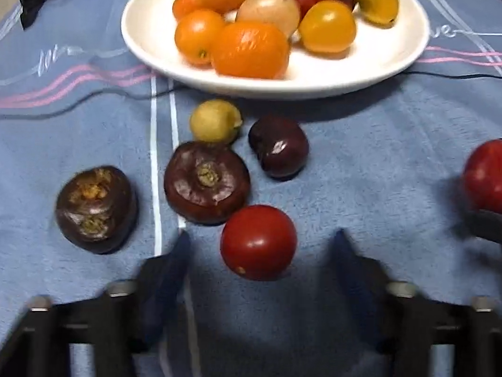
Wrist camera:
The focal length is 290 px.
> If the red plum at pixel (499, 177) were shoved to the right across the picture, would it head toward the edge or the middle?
The edge.
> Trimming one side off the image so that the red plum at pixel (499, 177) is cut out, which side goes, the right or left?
Right.
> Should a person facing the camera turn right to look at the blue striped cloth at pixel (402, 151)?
No.
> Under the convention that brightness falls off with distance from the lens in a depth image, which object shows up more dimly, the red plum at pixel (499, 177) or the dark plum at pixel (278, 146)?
The dark plum.
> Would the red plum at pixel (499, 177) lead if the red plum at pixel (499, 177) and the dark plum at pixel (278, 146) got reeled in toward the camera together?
Yes.
